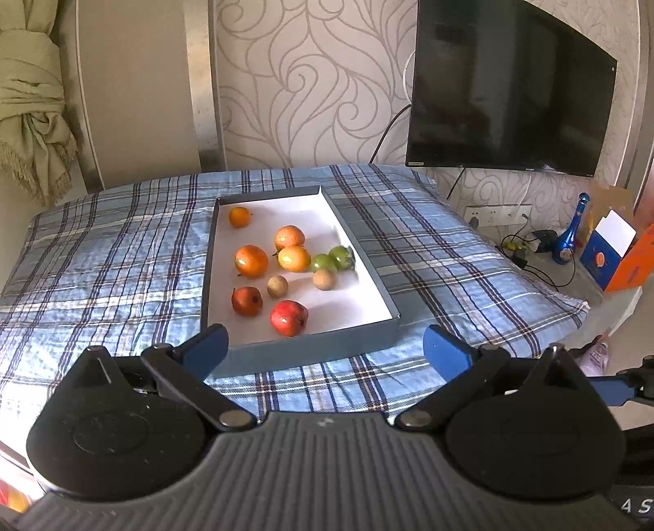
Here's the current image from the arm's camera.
the depth at the spot at (390, 431)? (Unit: centimeters) Reply in plain English.

In this image, the depth of the spot at (390, 431) is roughly 5.5 centimeters.

Distance of the spot at (455, 123) relative to the spot at (322, 172)? (Unit: centimeters) Reply in plain English.

The distance separating the spot at (322, 172) and the spot at (455, 123) is roughly 38.3 centimeters.

Depth of the spot at (339, 224) from the viewer? (Unit: centimeters) Reply in plain English.

By my estimate, the spot at (339, 224) is 42.2 centimeters from the camera.

What is the depth value of the spot at (322, 172)? (Unit: centimeters) Reply in plain English.

From where the picture was taken, the spot at (322, 172) is about 63.5 centimeters away.

Could you estimate how far the spot at (548, 197) is from the camera? (Unit: centimeters) Reply in plain English.

The depth of the spot at (548, 197) is 100.4 centimeters.

How far back from the lens is the spot at (198, 329)? (Unit: centimeters) Reply in plain English.

The camera is separated from the spot at (198, 329) by 29.6 centimeters.

How much extra distance from the camera does the spot at (521, 251) have compared with the spot at (455, 123)? (Unit: centimeters) Reply in plain English.

Subtracting the depth of the spot at (455, 123) from that of the spot at (521, 251) gives 34.6 centimeters.

